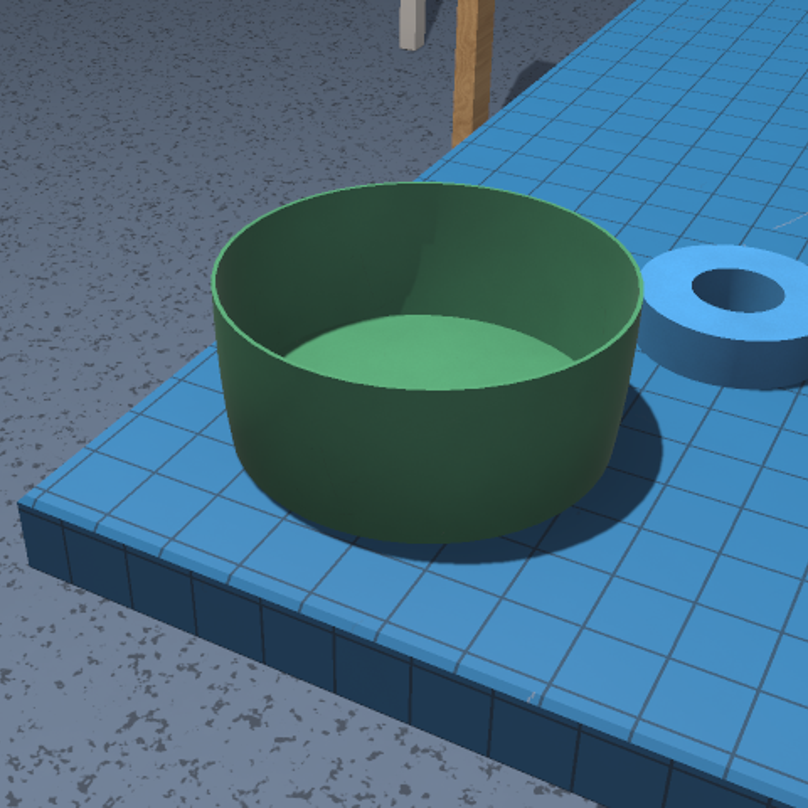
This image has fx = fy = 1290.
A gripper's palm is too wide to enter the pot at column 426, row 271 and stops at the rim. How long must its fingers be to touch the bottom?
Around 51 mm
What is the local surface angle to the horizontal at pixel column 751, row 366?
Around 90°
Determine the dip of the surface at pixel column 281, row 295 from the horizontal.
Around 87°
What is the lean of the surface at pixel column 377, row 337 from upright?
Around 90°
